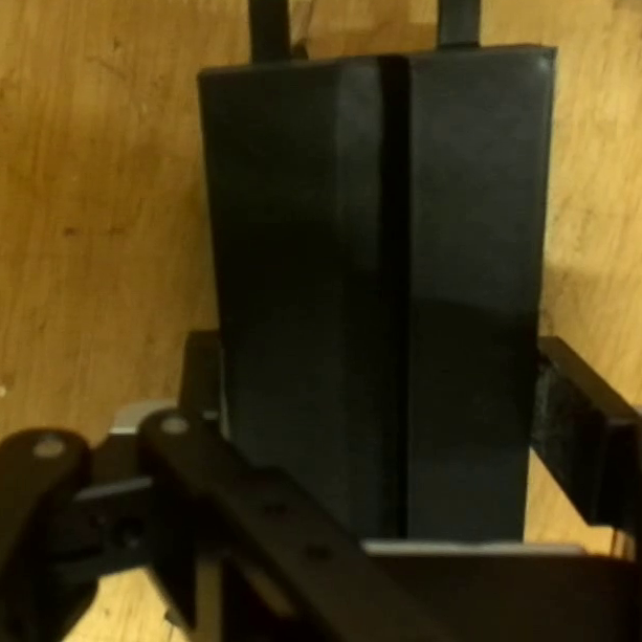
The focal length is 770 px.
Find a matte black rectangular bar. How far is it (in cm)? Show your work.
Position in the image: (480, 88)
Opposite edges: (411, 292), (540, 293)
Size in the image = √((540 − 411)² + (293 − 292)²) = 129 px
Real size ≈ 2.5 cm
Depth = focal length × real size / size in the image = 770 × 2.5 / 129 = 14.9 cm
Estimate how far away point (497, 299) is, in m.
0.15
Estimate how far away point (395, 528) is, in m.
0.17
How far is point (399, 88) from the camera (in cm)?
14.2
